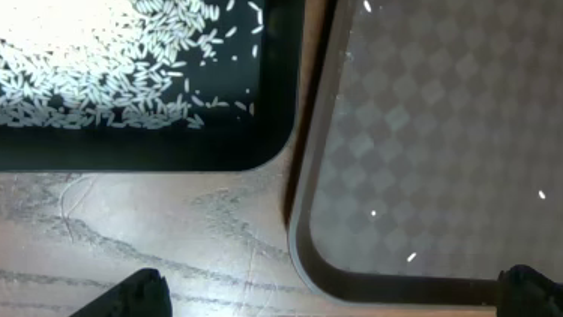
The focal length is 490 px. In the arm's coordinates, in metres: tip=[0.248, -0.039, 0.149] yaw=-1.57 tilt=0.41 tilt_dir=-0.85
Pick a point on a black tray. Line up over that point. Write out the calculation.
Black tray: at (240, 140)
Where the gripper would land: (232, 139)
Gap right in the picture ~ 0.005 m
Gap up in the picture ~ -0.002 m
Picture right, in the arm's axes = (cos(yaw), sin(yaw)) = (cos(-1.57), sin(-1.57)) = (0.001, -1.000)
Picture up, in the arm's axes = (-sin(yaw), cos(yaw)) = (1.000, 0.001)
Move = gap right * picture right + gap up * picture up = 0.005 * (0.001, -1.000) + (-0.002) * (1.000, 0.001) = (-0.002, -0.005) m
New position = tip + move = (0.248, -0.039) + (-0.002, -0.005) = (0.246, -0.044) m
Distance to move = sqrt((-0.002)**2 + (-0.005)**2) = 0.005 m
Lined up before the move (within 0.02 m)? 0.005 < 0.02, so yes
